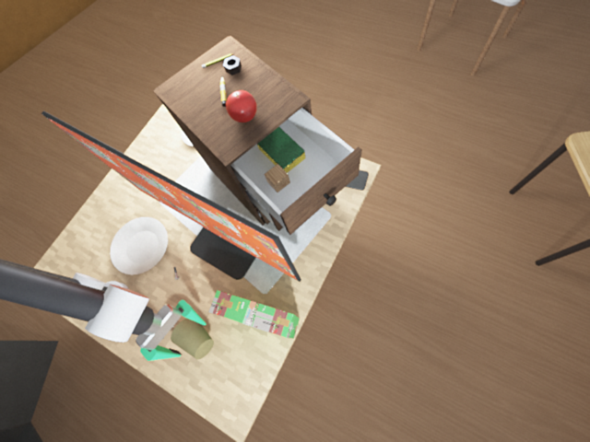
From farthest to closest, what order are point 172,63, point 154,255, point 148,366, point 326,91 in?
point 172,63 → point 326,91 → point 154,255 → point 148,366

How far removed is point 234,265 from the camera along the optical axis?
99.9 cm

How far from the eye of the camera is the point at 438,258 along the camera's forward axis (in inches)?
61.14

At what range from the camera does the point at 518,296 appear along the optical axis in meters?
1.447

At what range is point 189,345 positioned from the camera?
0.829 m

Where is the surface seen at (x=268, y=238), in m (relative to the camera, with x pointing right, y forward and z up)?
(-0.043, 0.507, -0.028)

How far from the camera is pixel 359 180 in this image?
1.060m

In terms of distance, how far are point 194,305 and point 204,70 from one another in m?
0.682

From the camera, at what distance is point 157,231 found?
108.0cm

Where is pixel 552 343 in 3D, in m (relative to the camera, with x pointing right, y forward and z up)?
(1.125, 1.363, -0.537)

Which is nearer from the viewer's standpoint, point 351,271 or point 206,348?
point 206,348

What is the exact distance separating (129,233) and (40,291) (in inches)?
21.34

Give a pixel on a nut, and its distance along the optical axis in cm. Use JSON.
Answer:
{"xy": [232, 65], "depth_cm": 77.4}

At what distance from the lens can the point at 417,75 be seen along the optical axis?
1981 mm

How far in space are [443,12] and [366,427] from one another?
8.410 feet

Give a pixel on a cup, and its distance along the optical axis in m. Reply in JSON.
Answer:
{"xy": [192, 338], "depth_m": 0.834}

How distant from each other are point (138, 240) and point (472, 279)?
1.470 m

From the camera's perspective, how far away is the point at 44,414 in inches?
59.24

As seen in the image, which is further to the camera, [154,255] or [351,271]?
[351,271]

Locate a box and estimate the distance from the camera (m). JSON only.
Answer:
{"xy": [254, 314], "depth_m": 0.787}

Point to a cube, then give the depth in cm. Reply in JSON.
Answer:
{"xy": [277, 178], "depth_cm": 75.7}
